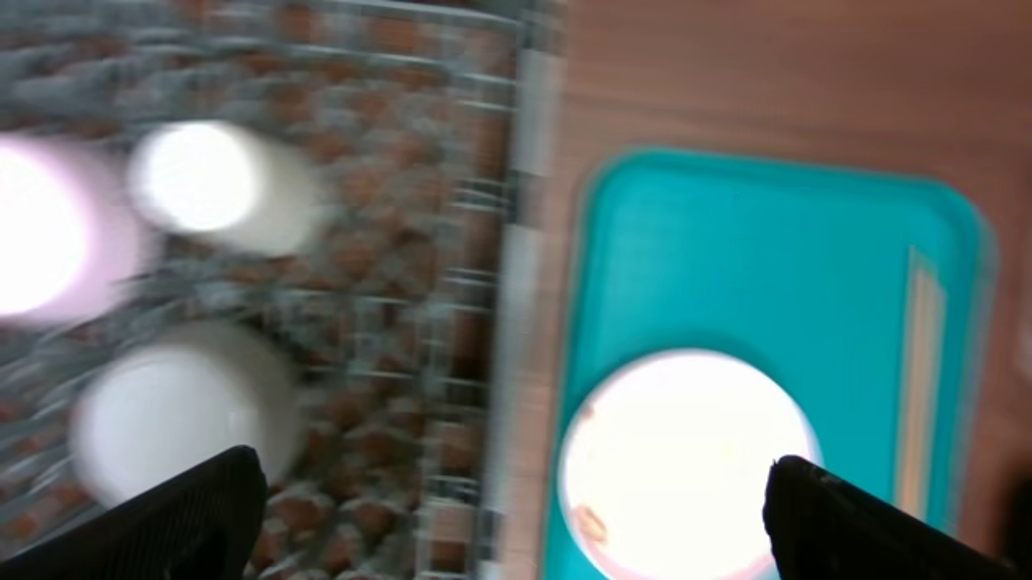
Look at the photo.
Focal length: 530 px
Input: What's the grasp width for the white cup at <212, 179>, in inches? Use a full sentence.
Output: Edge to edge, the white cup at <212, 179> spans 2.4 inches.
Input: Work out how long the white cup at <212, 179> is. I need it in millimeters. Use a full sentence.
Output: At full length, the white cup at <212, 179> measures close to 139 millimeters.
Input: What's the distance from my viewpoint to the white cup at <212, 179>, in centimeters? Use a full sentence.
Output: The white cup at <212, 179> appears at a camera distance of 25.9 centimeters.
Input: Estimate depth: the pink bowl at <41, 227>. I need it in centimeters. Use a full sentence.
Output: The range from the camera to the pink bowl at <41, 227> is 27.6 centimeters.
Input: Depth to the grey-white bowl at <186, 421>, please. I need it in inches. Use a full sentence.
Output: Relative to the camera, the grey-white bowl at <186, 421> sits at a depth of 11.2 inches.
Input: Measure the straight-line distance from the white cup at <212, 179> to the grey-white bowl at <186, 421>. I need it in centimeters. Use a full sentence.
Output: Measured in 3D, the distance from the white cup at <212, 179> to the grey-white bowl at <186, 421> is 13.3 centimeters.
